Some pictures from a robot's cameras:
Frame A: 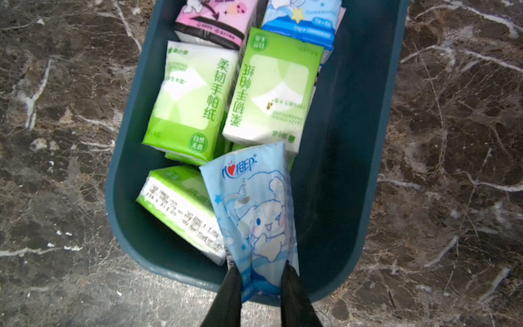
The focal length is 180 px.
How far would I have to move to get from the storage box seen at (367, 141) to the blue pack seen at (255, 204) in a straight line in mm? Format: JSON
{"value_mm": 88}
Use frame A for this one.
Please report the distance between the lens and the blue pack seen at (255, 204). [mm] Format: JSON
{"value_mm": 97}
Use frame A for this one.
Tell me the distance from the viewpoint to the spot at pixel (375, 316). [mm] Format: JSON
{"value_mm": 173}
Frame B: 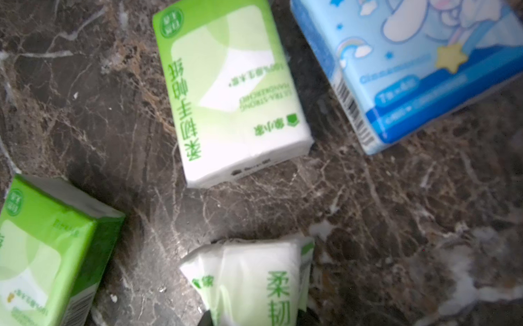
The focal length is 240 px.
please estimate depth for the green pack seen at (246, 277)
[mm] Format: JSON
{"value_mm": 80}
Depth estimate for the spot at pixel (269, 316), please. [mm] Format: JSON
{"value_mm": 76}
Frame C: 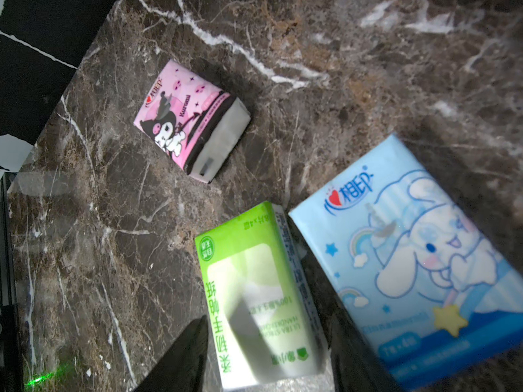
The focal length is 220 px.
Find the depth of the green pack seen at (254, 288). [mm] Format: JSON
{"value_mm": 102}
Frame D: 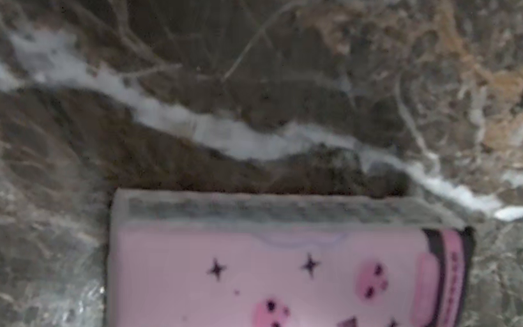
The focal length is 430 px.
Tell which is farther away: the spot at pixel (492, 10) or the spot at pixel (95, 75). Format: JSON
{"value": "spot at pixel (492, 10)"}
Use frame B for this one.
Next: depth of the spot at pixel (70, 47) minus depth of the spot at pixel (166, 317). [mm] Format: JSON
{"value_mm": 33}
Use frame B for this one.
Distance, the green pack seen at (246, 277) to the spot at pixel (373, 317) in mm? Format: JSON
{"value_mm": 61}
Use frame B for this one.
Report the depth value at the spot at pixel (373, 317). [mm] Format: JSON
{"value_mm": 99}
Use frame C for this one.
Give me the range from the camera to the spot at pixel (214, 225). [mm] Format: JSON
{"value_mm": 155}
